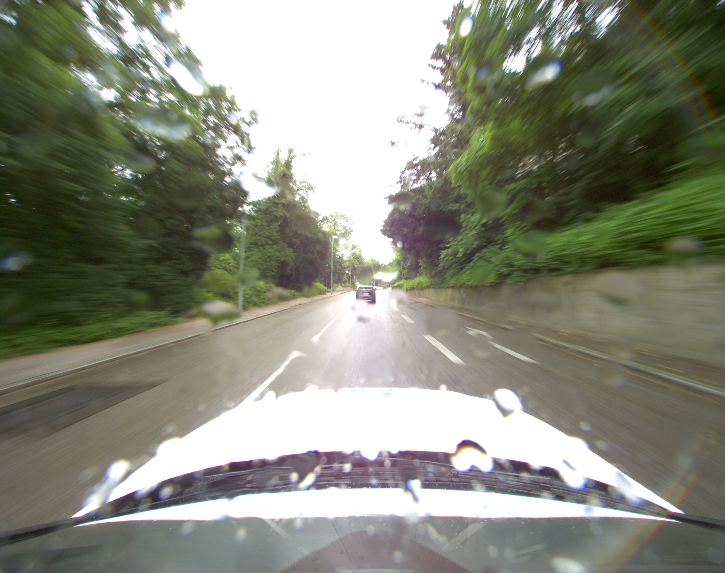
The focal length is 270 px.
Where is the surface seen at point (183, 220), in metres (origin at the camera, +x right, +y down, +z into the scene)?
(-7.56, -2.61, 11.13)

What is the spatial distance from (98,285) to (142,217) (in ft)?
12.0

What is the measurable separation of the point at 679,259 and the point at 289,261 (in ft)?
79.9

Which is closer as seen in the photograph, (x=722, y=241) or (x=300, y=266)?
(x=722, y=241)

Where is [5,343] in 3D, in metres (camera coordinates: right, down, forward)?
(-8.37, 1.35, 6.27)

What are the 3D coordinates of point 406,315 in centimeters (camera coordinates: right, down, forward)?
(201, 153, 1388)

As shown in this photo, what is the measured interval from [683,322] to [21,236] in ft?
46.9

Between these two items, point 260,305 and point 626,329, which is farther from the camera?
point 260,305

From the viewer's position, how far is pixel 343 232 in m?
73.1

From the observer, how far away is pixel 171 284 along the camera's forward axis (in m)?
11.2

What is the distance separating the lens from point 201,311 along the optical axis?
13.8 meters

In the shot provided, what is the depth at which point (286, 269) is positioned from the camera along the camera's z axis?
27.2 meters

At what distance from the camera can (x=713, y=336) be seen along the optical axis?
4.83m

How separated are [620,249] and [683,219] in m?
1.33

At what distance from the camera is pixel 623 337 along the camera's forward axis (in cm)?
655

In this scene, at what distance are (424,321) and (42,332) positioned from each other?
11627 mm

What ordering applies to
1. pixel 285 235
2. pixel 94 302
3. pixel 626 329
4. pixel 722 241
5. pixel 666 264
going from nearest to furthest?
1. pixel 722 241
2. pixel 666 264
3. pixel 626 329
4. pixel 94 302
5. pixel 285 235

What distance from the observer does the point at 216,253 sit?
14.6 m

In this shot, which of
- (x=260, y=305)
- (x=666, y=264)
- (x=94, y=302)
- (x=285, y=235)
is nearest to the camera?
(x=666, y=264)

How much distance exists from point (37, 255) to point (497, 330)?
12.9 metres

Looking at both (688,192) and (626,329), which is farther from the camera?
(626,329)

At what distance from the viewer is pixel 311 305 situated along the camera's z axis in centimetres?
2297

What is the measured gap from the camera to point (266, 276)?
85.5ft
